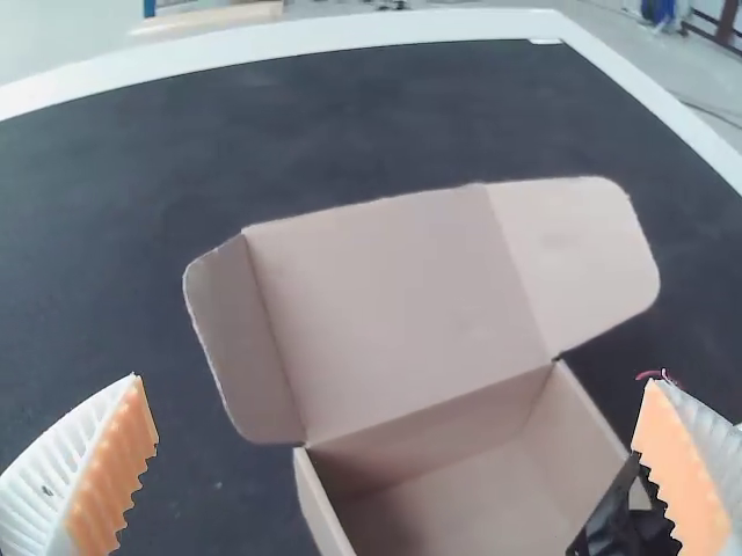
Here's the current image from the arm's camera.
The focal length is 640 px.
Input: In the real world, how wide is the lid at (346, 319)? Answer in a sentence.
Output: I'd estimate 0.125 meters.
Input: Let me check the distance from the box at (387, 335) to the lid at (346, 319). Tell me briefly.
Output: roughly 0.026 meters
